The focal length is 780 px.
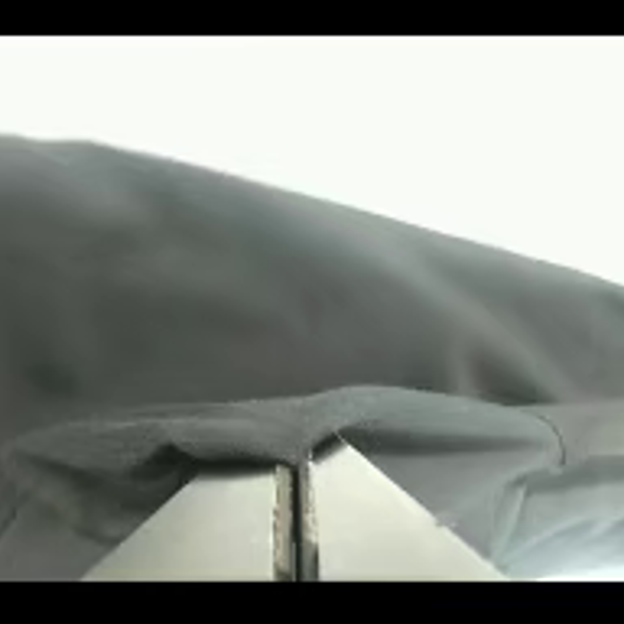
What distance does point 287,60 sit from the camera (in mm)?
249

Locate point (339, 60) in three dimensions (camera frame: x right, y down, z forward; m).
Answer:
(0.009, -0.085, 0.263)

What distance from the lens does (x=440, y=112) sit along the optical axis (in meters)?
0.300

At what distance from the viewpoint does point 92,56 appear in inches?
8.15

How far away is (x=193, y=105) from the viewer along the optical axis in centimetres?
23.2

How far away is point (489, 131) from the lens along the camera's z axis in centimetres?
32.0

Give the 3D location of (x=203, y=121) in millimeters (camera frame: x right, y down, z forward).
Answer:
(-33, -57, 235)

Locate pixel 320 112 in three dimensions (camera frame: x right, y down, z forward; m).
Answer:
(0.003, -0.067, 0.262)

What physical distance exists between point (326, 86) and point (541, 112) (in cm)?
12.5

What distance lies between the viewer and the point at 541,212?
1.151 feet

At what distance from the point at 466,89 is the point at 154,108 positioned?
0.137 meters

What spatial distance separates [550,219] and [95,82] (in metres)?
0.223

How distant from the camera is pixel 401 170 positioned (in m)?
0.290

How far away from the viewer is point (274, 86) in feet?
0.812

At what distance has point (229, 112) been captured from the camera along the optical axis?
0.241 meters

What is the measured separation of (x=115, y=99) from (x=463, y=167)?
0.151 m

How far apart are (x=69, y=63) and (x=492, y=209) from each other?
0.188 meters

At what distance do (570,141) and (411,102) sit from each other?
0.349 feet
